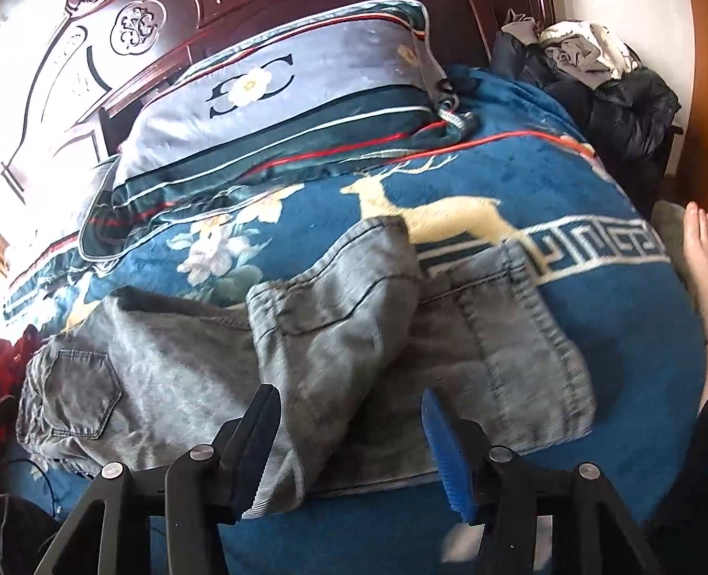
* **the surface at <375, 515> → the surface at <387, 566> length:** 38 millimeters.
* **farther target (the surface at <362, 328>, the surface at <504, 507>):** The surface at <362, 328>.
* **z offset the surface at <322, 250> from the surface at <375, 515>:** 170 millimeters.
